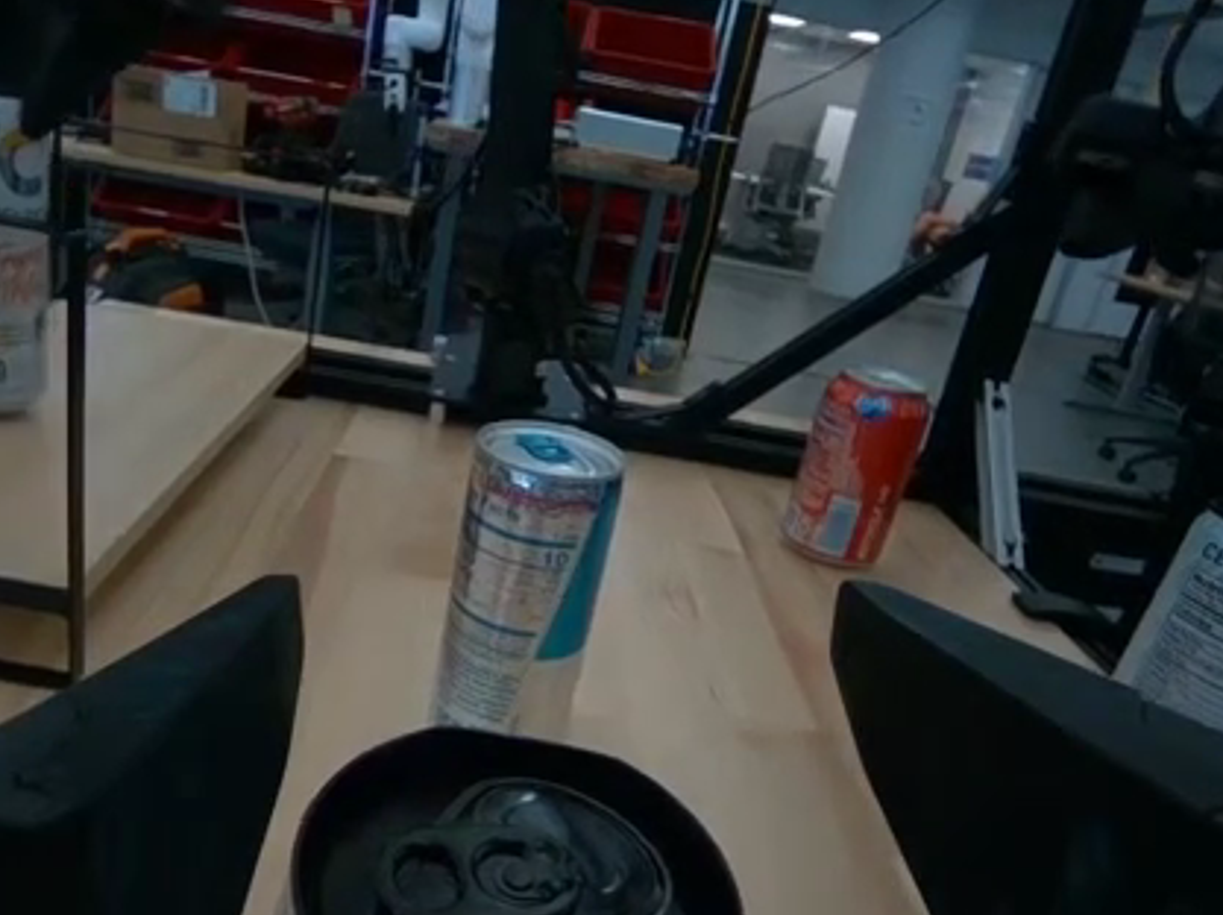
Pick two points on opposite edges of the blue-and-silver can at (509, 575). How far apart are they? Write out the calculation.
Actual size ≈ 5.0 cm
Edges: (455, 567), (596, 590)
Size in pixels = sqrt((596 - 455)^2 + (590 - 567)^2) = 143 px
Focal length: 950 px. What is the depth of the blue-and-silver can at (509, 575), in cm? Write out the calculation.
Distance from the camera = focal length * actual size / size in pixels = 950 * 5.0 / 143 = 33.2 cm
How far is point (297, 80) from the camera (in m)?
3.338
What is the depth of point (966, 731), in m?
0.084
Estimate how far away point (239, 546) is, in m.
0.500
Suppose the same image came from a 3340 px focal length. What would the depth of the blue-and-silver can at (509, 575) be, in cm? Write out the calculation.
Distance from the camera = focal length * actual size / size in pixels = 3340 * 5.0 / 143 = 116.8 cm
